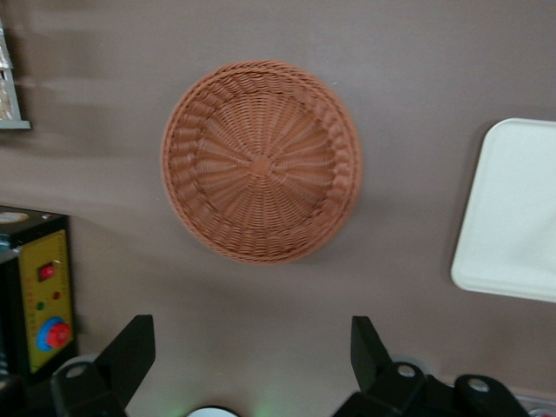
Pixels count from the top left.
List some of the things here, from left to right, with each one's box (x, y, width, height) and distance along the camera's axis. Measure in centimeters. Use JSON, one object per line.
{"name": "black and yellow machine", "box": [0, 206, 77, 178], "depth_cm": 56.4}
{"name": "white round object", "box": [0, 212, 29, 12], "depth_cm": 55.9}
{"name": "brown wicker basket", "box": [162, 61, 199, 203], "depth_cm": 52.4}
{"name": "white plastic tray", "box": [452, 119, 104, 183], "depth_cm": 51.7}

